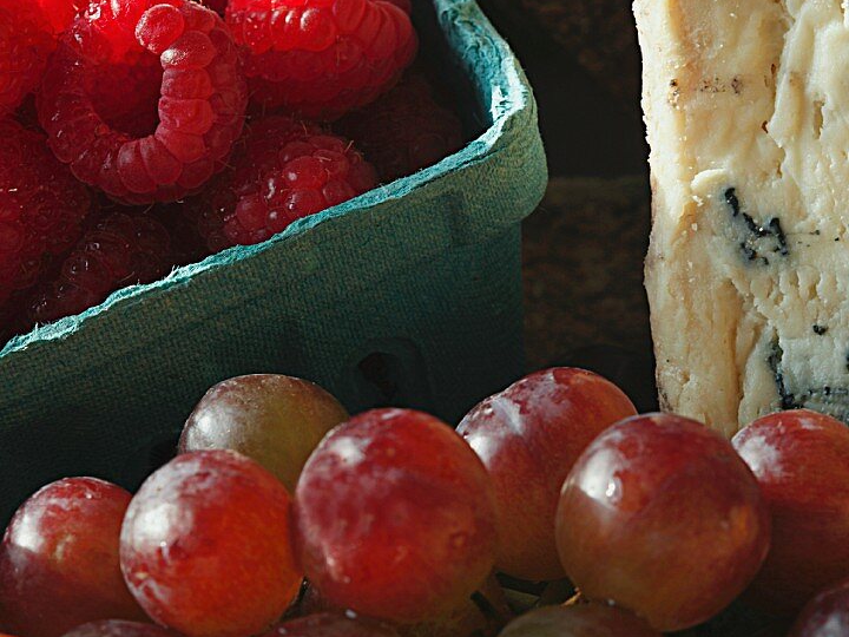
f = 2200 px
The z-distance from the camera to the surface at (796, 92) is 0.241 meters.
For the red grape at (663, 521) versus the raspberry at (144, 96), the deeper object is the raspberry.
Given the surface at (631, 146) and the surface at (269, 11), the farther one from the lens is the surface at (631, 146).
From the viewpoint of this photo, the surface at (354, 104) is 0.270 meters away.
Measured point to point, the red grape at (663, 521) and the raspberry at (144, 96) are 0.091 meters apart.
